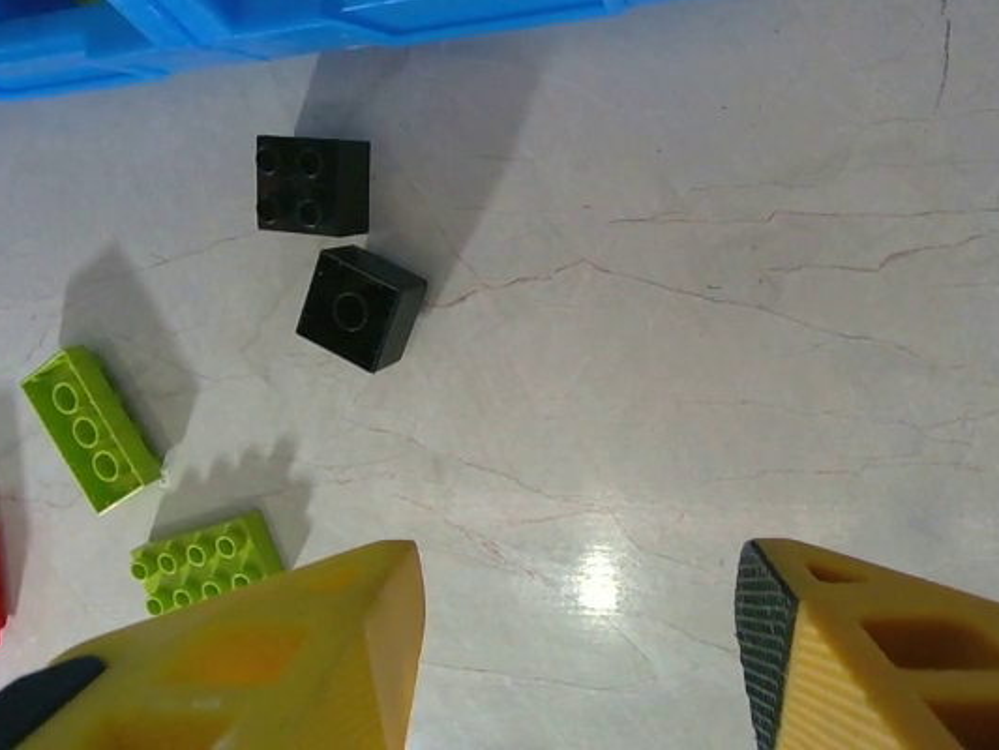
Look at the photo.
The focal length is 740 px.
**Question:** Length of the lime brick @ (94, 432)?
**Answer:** 6.5 cm.

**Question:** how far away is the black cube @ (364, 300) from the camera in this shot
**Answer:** 24.0 cm.

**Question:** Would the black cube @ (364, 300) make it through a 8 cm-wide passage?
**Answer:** Yep.

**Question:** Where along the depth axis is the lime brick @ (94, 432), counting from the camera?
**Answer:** 30.3 cm.

